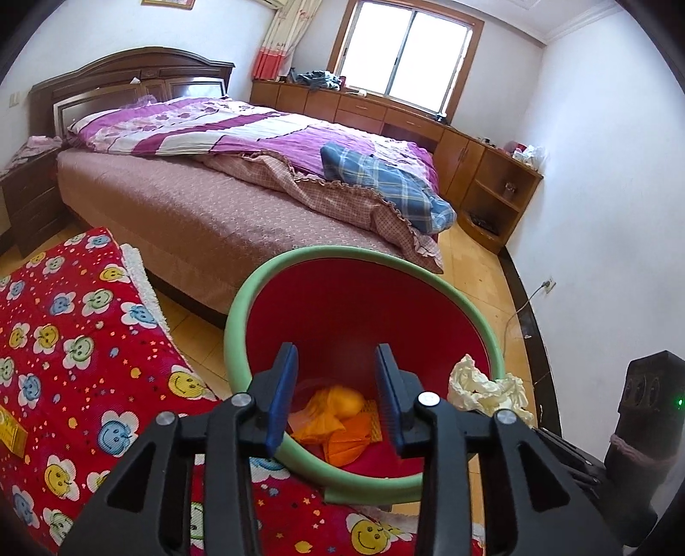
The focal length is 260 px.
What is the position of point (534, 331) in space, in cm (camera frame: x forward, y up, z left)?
(113.6, -26.8, -107.1)

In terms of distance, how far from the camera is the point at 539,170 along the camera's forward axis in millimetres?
1499

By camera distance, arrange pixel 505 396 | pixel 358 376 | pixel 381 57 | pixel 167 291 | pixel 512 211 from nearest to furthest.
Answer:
pixel 505 396 → pixel 358 376 → pixel 167 291 → pixel 512 211 → pixel 381 57

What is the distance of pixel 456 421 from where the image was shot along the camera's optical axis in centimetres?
6.8

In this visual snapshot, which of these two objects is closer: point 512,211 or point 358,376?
point 358,376

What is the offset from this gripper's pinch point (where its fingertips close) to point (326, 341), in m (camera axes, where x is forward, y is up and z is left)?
(0.218, -0.044, 0.018)

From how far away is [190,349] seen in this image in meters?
0.702

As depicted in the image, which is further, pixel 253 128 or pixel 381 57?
pixel 381 57

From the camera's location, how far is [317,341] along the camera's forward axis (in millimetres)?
345

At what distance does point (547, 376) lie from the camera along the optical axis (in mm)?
897

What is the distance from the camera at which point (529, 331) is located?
1183 mm

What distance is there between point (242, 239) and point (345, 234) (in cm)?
22.1

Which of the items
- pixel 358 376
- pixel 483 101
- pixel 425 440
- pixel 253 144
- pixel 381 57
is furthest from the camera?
pixel 381 57

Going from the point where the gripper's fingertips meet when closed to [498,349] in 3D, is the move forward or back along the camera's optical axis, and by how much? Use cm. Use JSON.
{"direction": "forward", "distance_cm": 8.7}

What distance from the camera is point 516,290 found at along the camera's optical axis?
1485 mm

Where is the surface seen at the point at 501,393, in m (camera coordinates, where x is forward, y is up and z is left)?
(0.136, -0.072, -0.105)

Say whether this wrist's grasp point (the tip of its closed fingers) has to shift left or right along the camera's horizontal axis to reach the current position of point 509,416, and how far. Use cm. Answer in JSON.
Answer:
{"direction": "right", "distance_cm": 5.8}

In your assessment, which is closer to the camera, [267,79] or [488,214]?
[488,214]

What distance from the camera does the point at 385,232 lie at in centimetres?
55.0

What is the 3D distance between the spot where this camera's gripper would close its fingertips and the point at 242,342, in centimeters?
7.1

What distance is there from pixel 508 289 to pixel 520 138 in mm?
1750

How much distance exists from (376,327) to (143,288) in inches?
12.18

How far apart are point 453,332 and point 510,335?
1255 millimetres

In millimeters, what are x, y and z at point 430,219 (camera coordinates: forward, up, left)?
(522, 134, -192)

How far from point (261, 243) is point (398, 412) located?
498 mm

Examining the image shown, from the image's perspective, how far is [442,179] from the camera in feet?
7.686

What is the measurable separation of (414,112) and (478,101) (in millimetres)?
778
